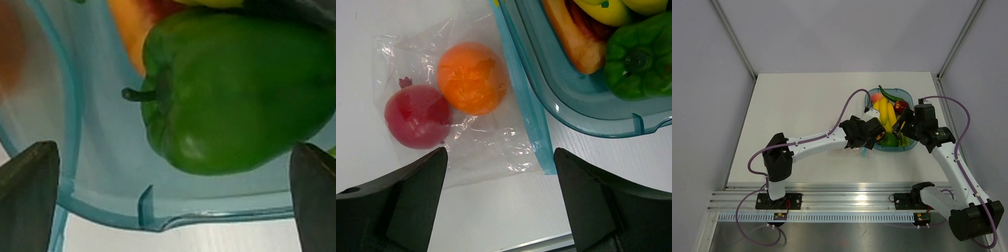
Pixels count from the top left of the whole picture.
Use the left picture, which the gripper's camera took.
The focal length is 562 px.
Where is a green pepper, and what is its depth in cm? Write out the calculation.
Location: (245, 83)
Edge pixels: (222, 174), (239, 14)
Size in the image = sqrt((239 - 222)**2 + (174 - 14)**2) = 161 px
Physical size ~ 7.0 cm
Depth = focal length * physical size / size in the image = 562 * 7.0 / 161 = 24.4 cm
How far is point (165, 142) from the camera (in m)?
0.25
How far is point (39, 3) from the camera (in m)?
0.31
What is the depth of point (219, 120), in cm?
23.2
